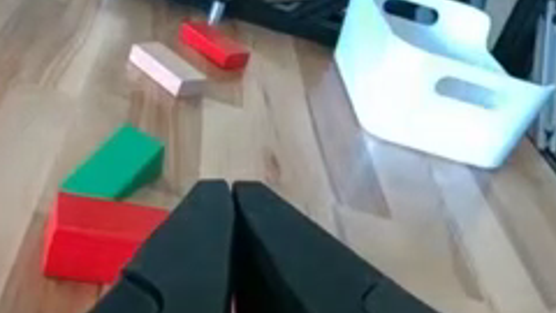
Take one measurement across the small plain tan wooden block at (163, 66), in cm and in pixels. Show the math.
True span ~ 6.5 cm
Opposite edges: (135, 44), (198, 92)
Span in the image = sqrt((198 - 135)**2 + (92 - 44)**2) = 79 px
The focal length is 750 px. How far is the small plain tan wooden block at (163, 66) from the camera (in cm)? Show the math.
Distance from the camera = focal length * true span / span in the image = 750 * 6.5 / 79 = 61.7 cm
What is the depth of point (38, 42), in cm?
57.9
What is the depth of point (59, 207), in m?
0.36
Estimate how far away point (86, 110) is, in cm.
51.1
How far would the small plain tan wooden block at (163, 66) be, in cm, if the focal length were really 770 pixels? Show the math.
Distance from the camera = focal length * true span / span in the image = 770 * 6.5 / 79 = 63.4 cm
